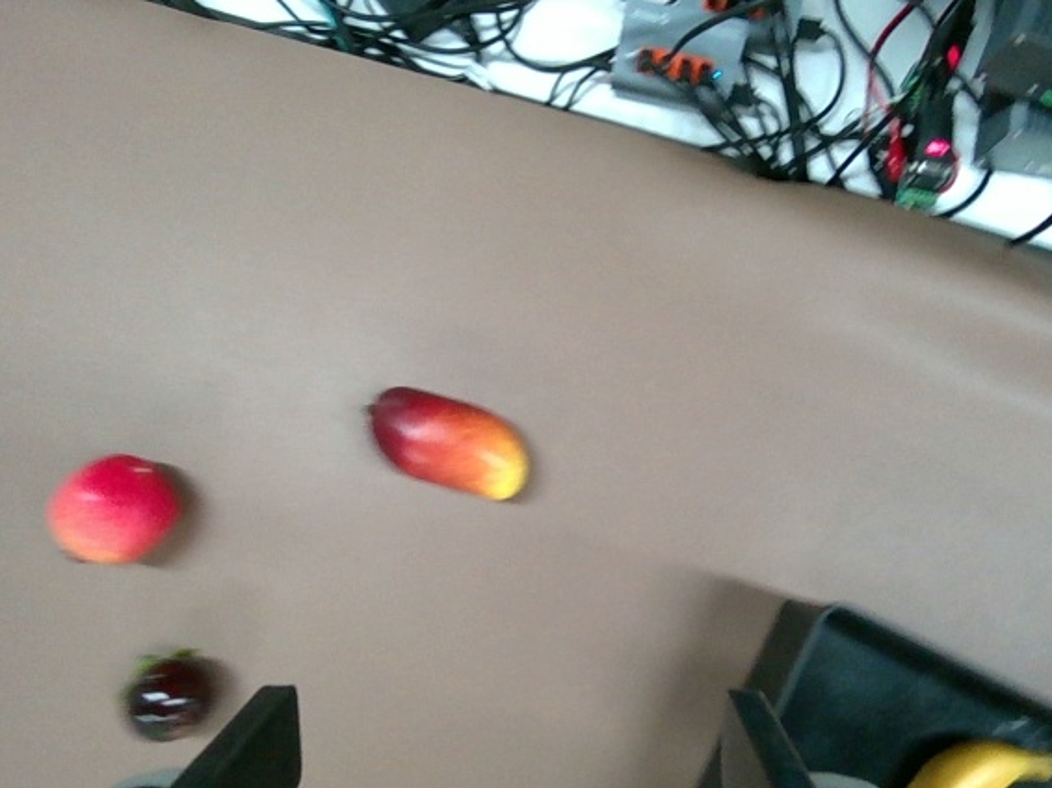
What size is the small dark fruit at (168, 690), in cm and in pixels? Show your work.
Actual size ≈ 5.7 cm
Edges: (162, 659), (179, 737)
Size in the image = √((179 − 162)² + (737 − 659)²) = 80 px
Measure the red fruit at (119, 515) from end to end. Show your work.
Actual size ≈ 7.2 cm
Edges: (76, 472), (151, 547)
Size in the image = √((151 − 76)² + (547 − 472)²) = 106 px
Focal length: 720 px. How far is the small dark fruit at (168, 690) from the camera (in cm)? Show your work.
Distance = focal length × actual size / size in the image = 720 × 5.7 / 80 = 51.3 cm
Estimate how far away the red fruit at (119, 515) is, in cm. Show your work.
Distance = focal length × actual size / size in the image = 720 × 7.2 / 106 = 48.9 cm
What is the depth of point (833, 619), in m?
0.539
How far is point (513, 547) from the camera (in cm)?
55.2
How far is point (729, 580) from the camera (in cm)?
54.5
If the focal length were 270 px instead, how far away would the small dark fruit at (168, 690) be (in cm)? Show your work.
Distance = focal length × actual size / size in the image = 270 × 5.7 / 80 = 19.2 cm
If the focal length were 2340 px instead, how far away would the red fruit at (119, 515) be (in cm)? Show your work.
Distance = focal length × actual size / size in the image = 2340 × 7.2 / 106 = 158.9 cm
